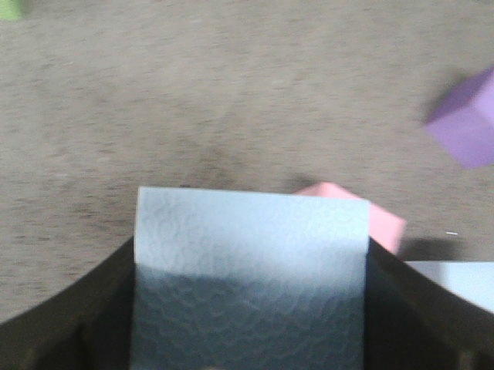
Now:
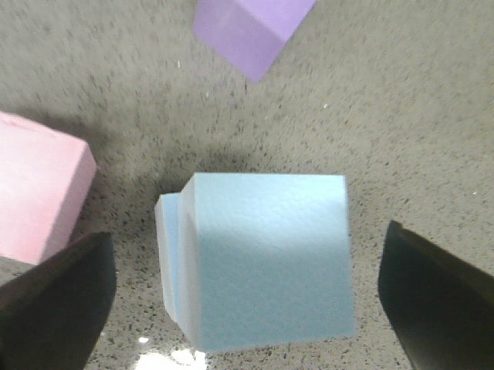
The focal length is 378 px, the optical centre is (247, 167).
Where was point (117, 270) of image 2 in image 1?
hidden
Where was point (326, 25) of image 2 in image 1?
out of view
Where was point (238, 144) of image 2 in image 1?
[452, 217]
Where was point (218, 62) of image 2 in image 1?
[439, 151]
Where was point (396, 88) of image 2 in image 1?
out of view
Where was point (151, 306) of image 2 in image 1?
hidden
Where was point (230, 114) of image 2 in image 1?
[447, 193]
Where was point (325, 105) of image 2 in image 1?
out of view
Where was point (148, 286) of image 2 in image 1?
hidden
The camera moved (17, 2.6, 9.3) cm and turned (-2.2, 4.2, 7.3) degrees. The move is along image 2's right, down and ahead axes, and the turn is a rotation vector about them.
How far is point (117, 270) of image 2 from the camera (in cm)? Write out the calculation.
Match in image 1: hidden, so can't triangulate
Depth by eye: about 22.9 cm
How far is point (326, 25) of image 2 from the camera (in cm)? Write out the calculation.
Match in image 1: out of view, so can't triangulate
Depth by eye: about 30.9 cm
